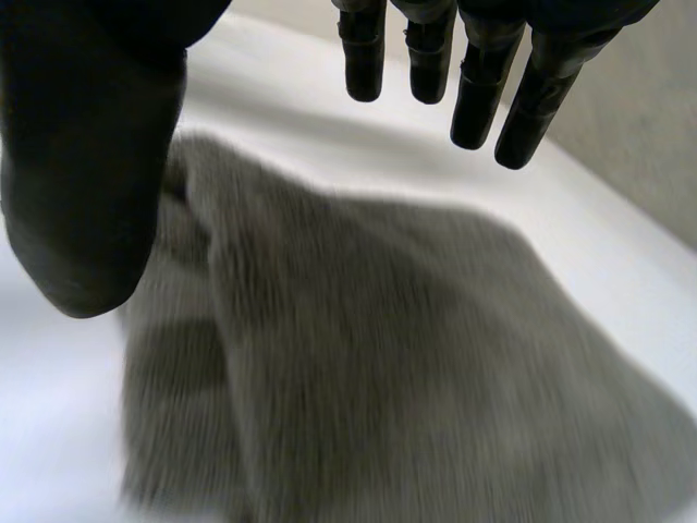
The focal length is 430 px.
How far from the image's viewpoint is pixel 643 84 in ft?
2.130

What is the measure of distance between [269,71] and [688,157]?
61.6 centimetres

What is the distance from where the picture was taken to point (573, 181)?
65.1cm

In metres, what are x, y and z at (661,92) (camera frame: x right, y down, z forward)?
(0.469, -0.246, 0.629)

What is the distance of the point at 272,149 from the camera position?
51.8 centimetres

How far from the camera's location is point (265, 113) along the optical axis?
56.3cm

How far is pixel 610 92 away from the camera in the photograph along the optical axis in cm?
68.9

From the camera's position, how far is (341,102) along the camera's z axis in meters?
0.625

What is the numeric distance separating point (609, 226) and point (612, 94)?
0.253 m

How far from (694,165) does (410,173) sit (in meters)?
0.410

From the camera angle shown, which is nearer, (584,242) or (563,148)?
(584,242)

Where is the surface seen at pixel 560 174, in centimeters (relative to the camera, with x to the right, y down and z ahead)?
(33.0, -12.7, 65.2)

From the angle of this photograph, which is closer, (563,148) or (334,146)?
(334,146)

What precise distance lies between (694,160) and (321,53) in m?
0.579

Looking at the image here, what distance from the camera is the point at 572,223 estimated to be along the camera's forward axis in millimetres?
563

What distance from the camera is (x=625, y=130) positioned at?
67.1cm

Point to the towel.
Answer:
(381, 361)
